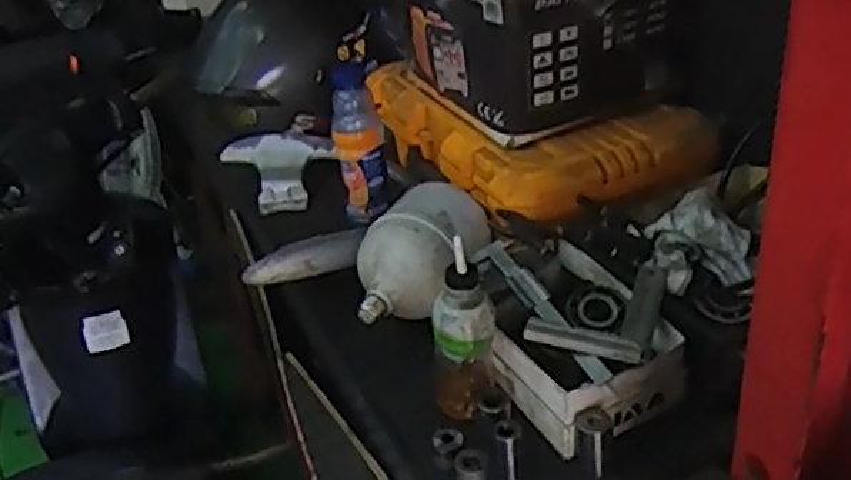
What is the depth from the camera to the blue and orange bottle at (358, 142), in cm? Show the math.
Edge pixels: (342, 63), (373, 217)
Physical size across the view ≈ 20.2 cm
Apparent size = √((373 - 342)² + (217 - 63)²) = 157 px
Focal length ≈ 820 px
Depth = focal length · physical size / apparent size = 820 · 20.2 / 157 = 105.5 cm
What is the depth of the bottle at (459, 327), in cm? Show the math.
Edge pixels: (458, 234), (458, 420)
Physical size across the view ≈ 17.0 cm
Apparent size = 420 - 234 = 186 px
Depth = focal length · physical size / apparent size = 820 · 17.0 / 186 = 74.9 cm
